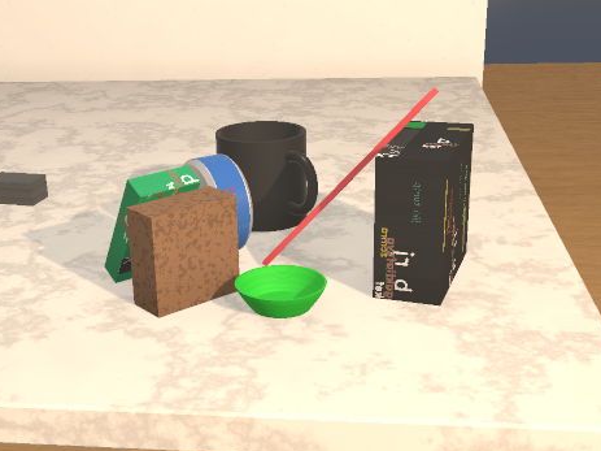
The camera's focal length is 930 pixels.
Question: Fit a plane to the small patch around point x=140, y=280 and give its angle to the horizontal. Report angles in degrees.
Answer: 90

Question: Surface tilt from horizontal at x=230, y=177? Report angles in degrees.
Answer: 42

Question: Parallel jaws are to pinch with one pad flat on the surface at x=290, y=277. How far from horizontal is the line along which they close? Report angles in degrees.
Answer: 32

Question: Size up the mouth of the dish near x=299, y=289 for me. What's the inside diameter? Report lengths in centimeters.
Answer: 7

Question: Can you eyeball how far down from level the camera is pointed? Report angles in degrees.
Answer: 19

